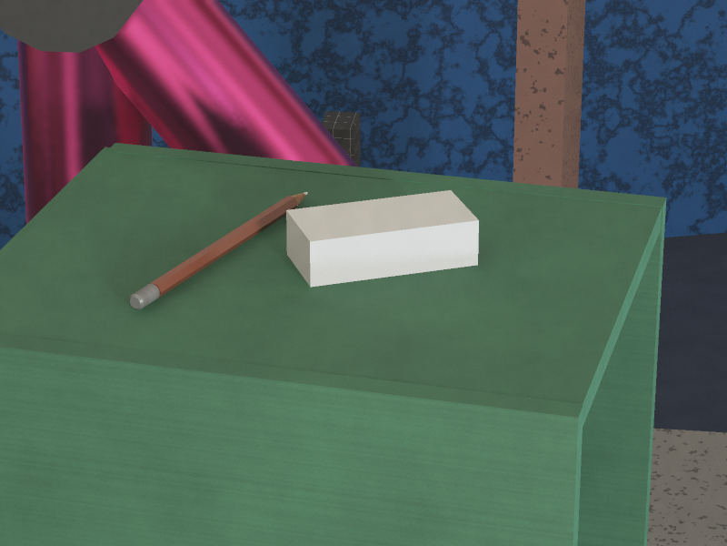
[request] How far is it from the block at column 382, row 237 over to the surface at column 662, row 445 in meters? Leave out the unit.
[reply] 1.08
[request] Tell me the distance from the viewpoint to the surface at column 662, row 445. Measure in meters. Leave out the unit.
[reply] 2.08
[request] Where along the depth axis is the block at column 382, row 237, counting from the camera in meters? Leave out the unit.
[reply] 1.05
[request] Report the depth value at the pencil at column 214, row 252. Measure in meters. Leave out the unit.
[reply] 1.07
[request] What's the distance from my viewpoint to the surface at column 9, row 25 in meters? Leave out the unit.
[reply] 1.29
